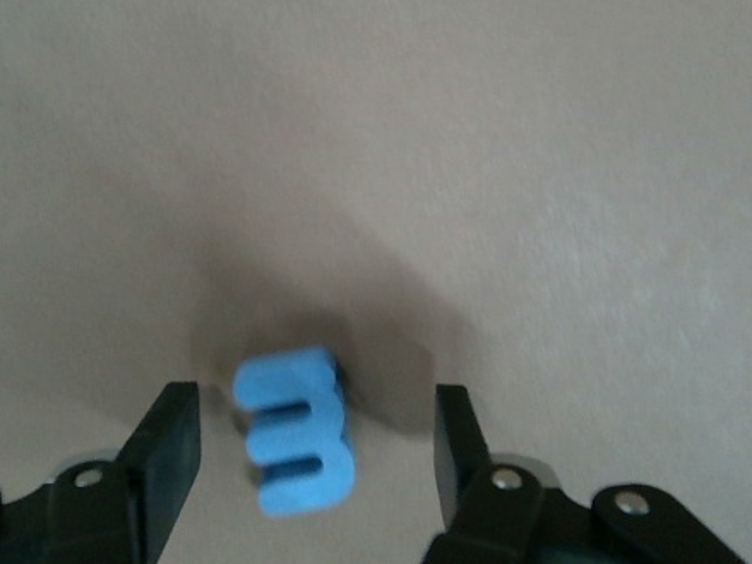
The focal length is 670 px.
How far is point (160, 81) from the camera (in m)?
0.148
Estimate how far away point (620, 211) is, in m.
0.157
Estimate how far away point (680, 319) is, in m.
0.161
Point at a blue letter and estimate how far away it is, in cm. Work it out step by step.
Position in the image: (295, 436)
Edges: (280, 354), (311, 510)
Apparent size = sqrt((311 - 280)^2 + (510 - 354)^2) = 159 px
True size ≈ 3.7 cm
Distance from the camera = focal length * true size / apparent size = 670 * 3.7 / 159 = 15.6 cm
